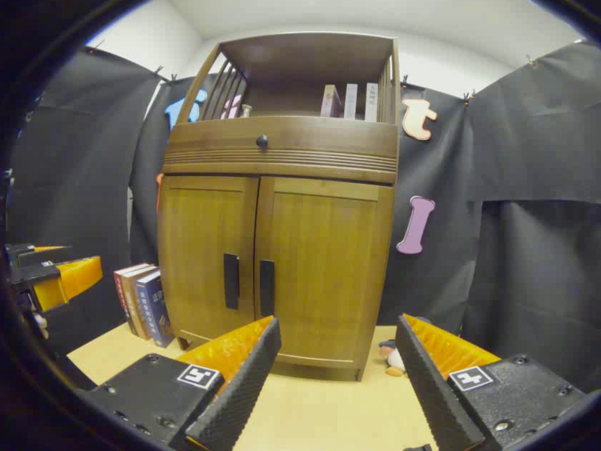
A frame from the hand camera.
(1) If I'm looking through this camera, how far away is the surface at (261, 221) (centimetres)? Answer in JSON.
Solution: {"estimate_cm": 49}
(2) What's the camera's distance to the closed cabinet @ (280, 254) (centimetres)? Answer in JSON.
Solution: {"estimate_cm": 49}
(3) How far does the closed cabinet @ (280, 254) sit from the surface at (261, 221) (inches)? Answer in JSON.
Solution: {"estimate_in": 4}
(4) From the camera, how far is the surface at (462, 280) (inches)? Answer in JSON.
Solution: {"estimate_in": 35}
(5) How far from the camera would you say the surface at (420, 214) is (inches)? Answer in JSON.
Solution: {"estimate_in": 40}
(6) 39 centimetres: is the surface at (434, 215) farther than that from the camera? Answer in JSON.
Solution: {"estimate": true}
